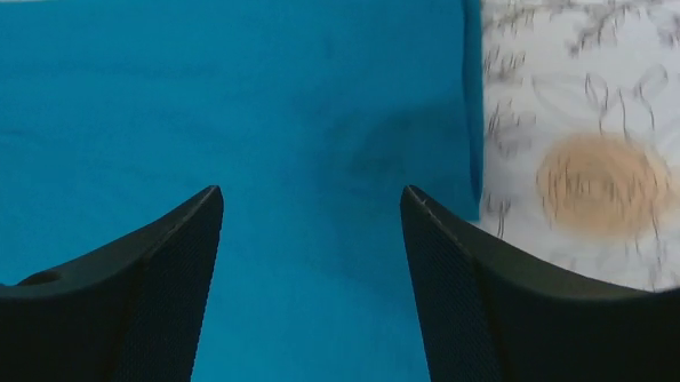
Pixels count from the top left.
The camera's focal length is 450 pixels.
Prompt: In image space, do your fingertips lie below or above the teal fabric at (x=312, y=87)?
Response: In the shot, the fingertips are below the teal fabric at (x=312, y=87).

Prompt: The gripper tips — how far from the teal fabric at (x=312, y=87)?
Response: About 6.9 cm from the teal fabric at (x=312, y=87).

